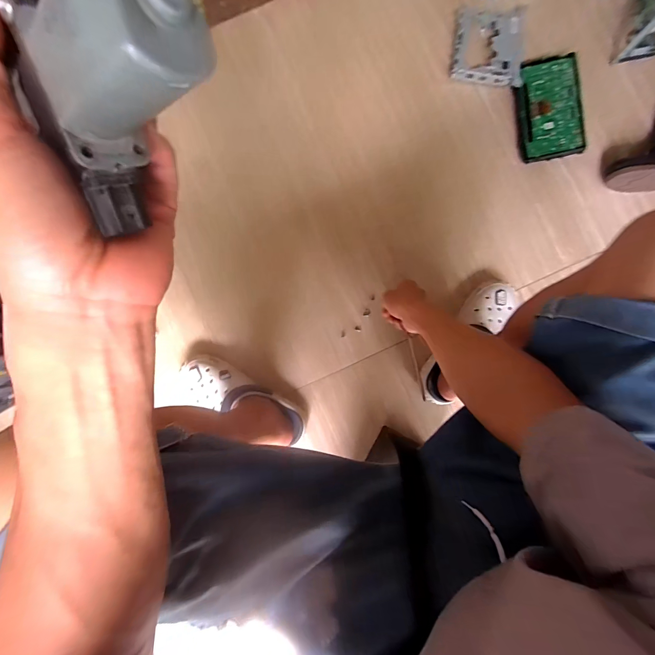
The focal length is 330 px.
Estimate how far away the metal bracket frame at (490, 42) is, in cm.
69.0
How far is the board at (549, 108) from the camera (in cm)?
67.9
